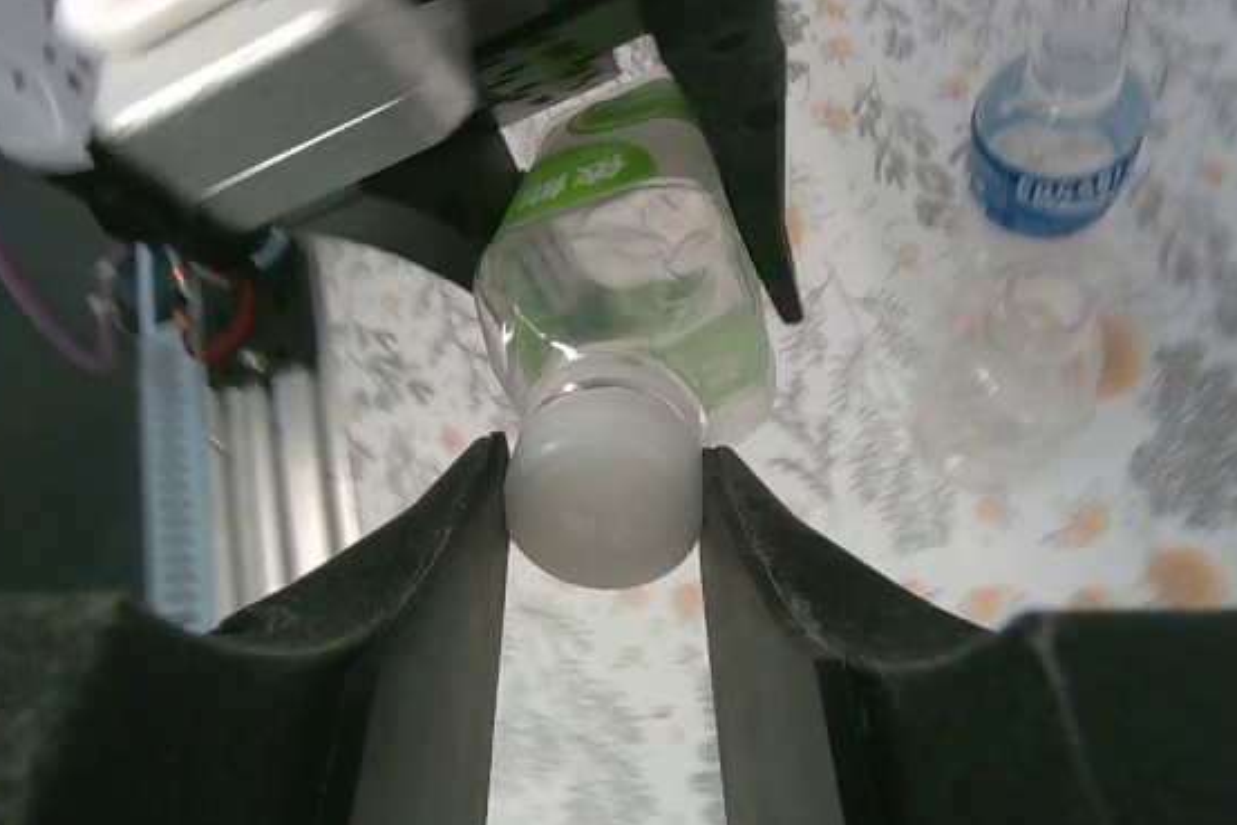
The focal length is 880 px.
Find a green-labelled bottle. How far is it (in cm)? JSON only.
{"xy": [625, 296], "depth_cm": 16.6}
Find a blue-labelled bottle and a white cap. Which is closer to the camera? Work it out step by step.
Blue-labelled bottle: at (1056, 117), depth: about 31.2 cm
White cap: at (602, 513), depth: about 13.5 cm
Compare the depths: 13.5 < 31.2
Answer: white cap
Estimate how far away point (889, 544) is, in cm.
40.5
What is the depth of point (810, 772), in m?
0.065
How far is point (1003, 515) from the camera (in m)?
0.397
